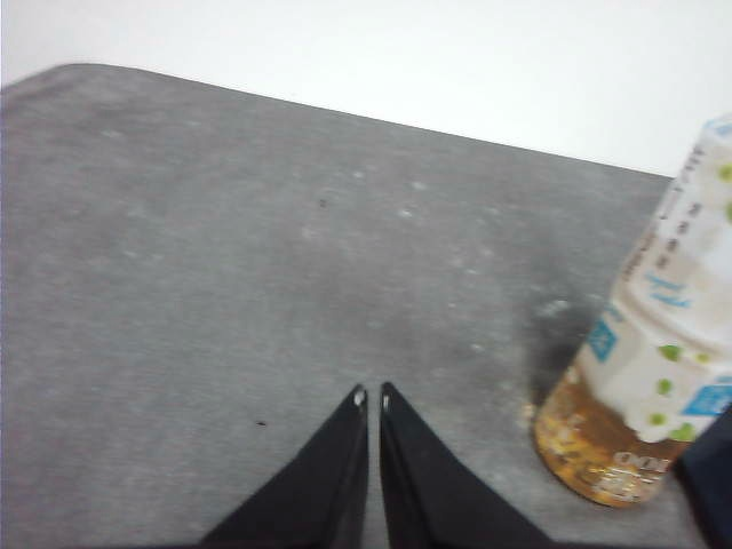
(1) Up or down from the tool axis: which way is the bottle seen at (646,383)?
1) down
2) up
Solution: 1
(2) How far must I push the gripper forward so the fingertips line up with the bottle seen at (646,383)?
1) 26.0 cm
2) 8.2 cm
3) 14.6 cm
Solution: 2
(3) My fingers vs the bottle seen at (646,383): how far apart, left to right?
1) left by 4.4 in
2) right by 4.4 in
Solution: 2
